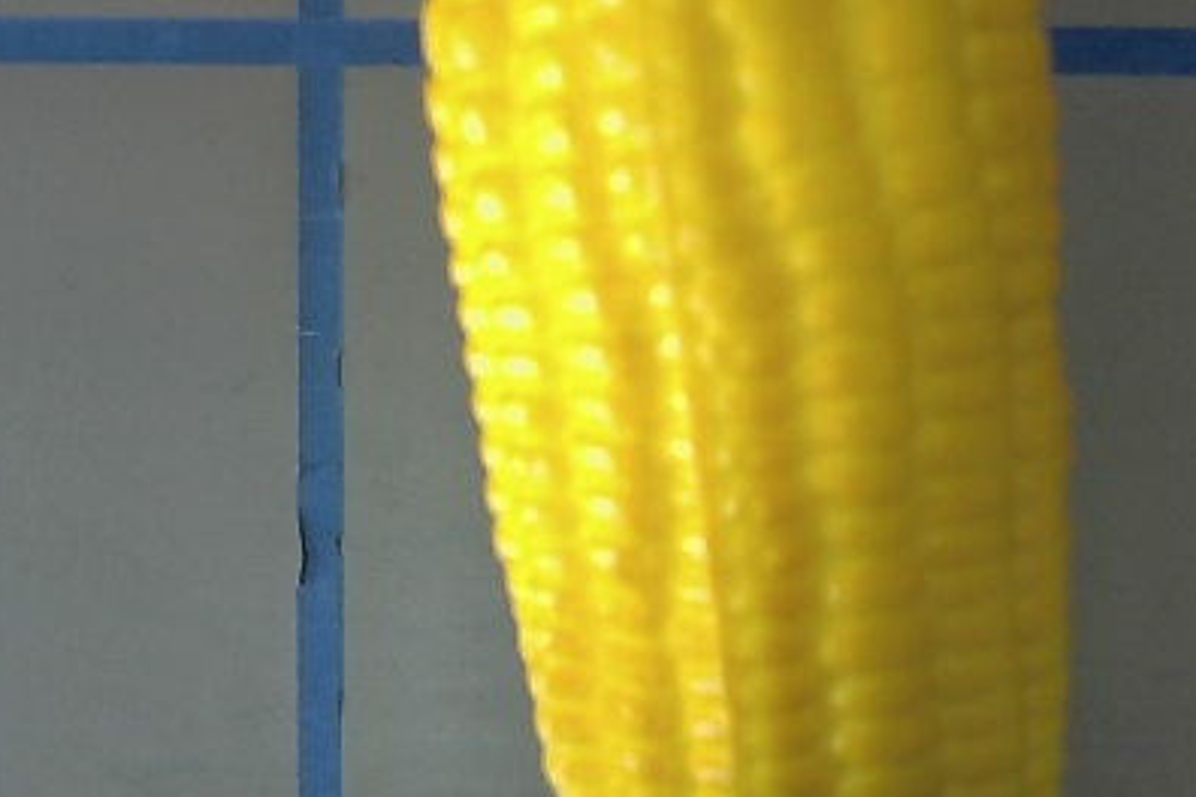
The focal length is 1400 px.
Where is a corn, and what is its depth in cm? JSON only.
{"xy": [747, 161], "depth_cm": 9.6}
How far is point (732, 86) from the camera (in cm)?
9.5
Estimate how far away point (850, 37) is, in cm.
9.6
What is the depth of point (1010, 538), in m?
0.11
